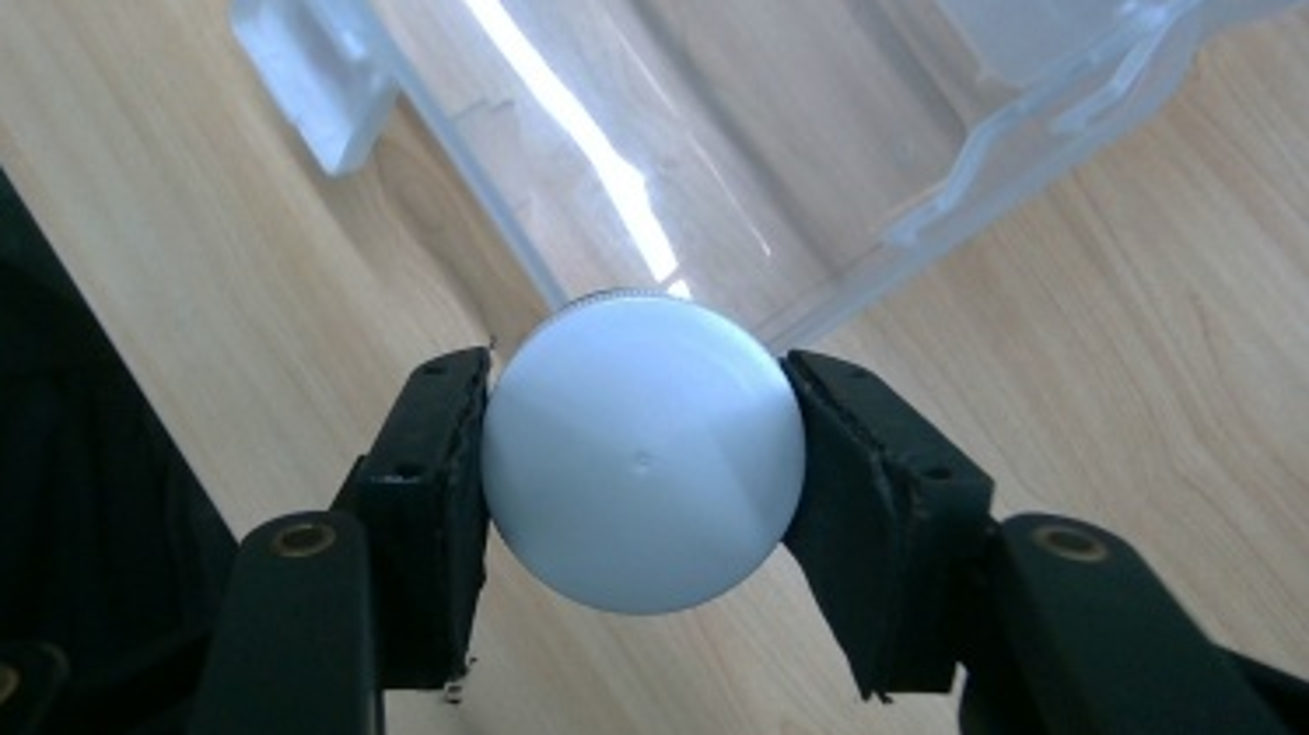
### need width of the round white cap
Around 3.7 cm, I'd say.

